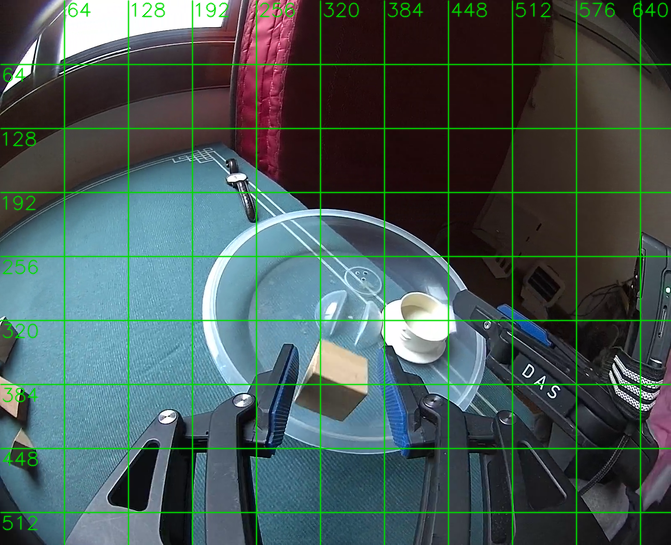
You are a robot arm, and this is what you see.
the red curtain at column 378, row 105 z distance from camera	0.354m
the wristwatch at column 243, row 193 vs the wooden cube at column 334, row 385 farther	the wristwatch
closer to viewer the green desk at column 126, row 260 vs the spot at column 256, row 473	the spot at column 256, row 473
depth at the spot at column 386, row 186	0.530m
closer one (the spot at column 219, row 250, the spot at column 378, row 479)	the spot at column 378, row 479
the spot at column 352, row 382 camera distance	0.104m
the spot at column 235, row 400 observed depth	0.078m
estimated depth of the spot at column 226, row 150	0.415m
